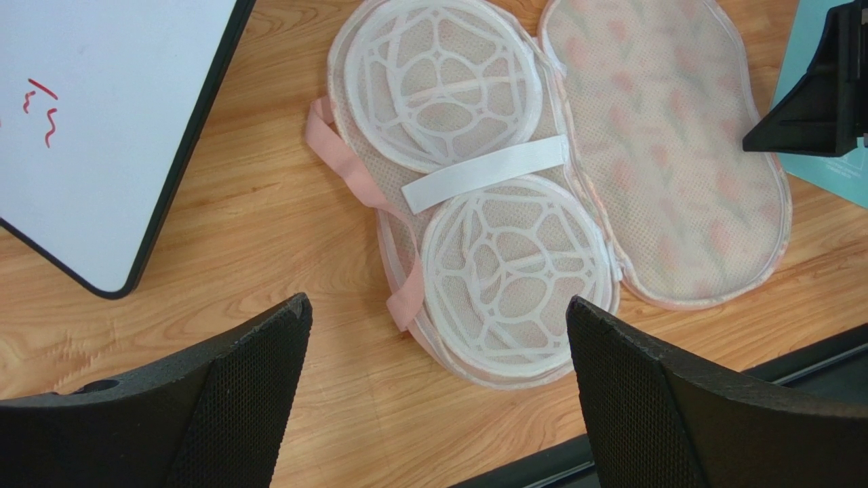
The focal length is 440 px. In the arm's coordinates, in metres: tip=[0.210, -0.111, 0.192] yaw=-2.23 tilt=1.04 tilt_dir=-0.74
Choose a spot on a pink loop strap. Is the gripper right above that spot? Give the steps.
Pink loop strap: pixel (342, 168)
Going straight down, the gripper lands at: (412, 312)
Error right in the image ≈ -0.050 m
Error up in the image ≈ 0.103 m
Image right, in the arm's axes = (cos(yaw), sin(yaw)) = (cos(-2.23), sin(-2.23)) = (-0.612, -0.790)
Image up, in the arm's axes = (-sin(yaw), cos(yaw)) = (0.790, -0.612)
Move = error right × image right + error up × image up = -0.050 × (-0.612, -0.790) + 0.103 × (0.790, -0.612) = (0.112, -0.024) m
Goal = tip + move = (0.210, -0.111) + (0.112, -0.024) = (0.322, -0.135) m
Length of the move = √(0.112² + (-0.024)²) = 0.115 m
Lined up (within 0.02 m)? 0.115 ≥ 0.02, so no
